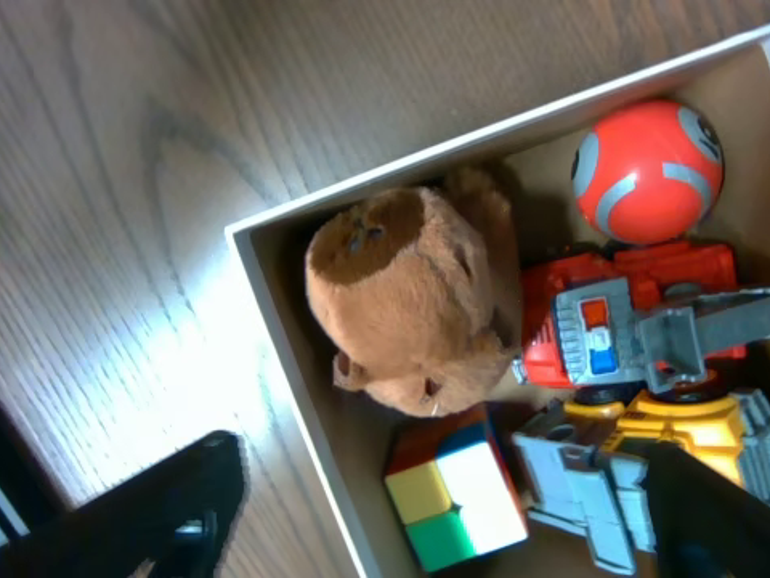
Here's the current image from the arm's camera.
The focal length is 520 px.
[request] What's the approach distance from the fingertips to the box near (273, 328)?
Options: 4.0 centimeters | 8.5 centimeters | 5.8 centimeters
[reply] 8.5 centimeters
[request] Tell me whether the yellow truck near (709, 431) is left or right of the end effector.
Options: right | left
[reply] right
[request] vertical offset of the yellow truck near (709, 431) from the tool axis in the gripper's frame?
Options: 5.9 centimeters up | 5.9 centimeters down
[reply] 5.9 centimeters down
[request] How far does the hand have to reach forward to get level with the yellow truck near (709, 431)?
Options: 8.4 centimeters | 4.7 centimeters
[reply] 8.4 centimeters
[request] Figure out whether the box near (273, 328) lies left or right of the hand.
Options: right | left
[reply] left
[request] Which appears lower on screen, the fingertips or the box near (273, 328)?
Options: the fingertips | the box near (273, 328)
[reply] the fingertips
